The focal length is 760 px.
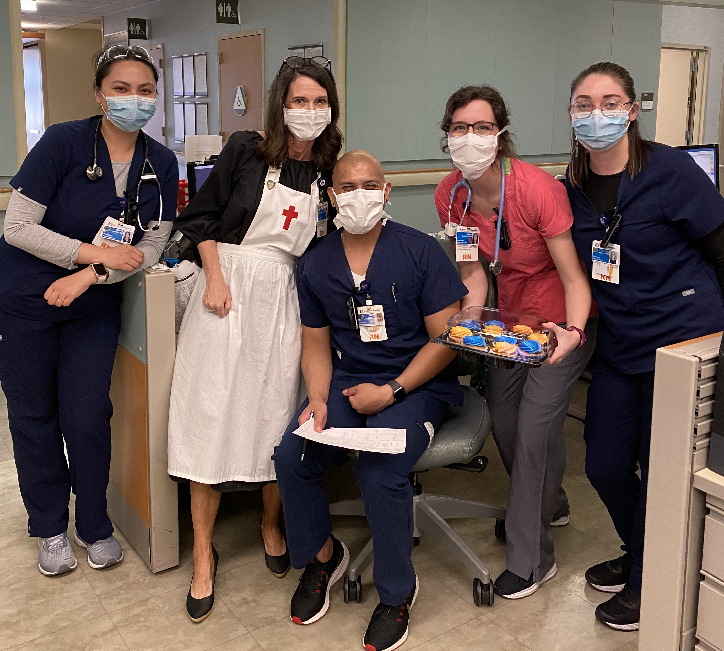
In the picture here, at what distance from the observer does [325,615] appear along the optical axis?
7.28 feet

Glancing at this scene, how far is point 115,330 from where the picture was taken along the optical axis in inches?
93.1

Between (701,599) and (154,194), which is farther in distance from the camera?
(154,194)

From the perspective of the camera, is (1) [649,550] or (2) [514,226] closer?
(1) [649,550]

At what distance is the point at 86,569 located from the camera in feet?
8.02

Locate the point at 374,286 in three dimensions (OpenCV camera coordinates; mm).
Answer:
(36, -112, 2172)

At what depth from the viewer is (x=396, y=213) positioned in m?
5.27

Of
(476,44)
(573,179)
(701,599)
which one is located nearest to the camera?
(701,599)

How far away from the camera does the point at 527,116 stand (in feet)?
19.0

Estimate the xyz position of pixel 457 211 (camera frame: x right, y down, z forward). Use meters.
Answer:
(0.29, -0.35, 2.32)

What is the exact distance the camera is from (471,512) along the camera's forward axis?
254 centimetres

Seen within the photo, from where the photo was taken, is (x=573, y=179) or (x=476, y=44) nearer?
(x=573, y=179)

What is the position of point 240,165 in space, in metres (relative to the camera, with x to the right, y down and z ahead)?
(-0.36, -0.47, 2.24)

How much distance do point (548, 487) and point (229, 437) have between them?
0.97m

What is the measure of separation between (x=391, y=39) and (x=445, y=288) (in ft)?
11.1

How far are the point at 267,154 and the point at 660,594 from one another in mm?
1520

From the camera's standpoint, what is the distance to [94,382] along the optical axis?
7.57ft

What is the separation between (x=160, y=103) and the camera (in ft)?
26.8

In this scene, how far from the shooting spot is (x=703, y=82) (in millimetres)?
8859

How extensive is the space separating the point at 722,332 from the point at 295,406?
1296 mm

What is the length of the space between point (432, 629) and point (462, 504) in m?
0.48

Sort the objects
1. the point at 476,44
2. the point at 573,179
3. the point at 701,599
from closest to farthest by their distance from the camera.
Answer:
the point at 701,599 → the point at 573,179 → the point at 476,44

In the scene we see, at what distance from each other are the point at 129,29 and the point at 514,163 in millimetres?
7569
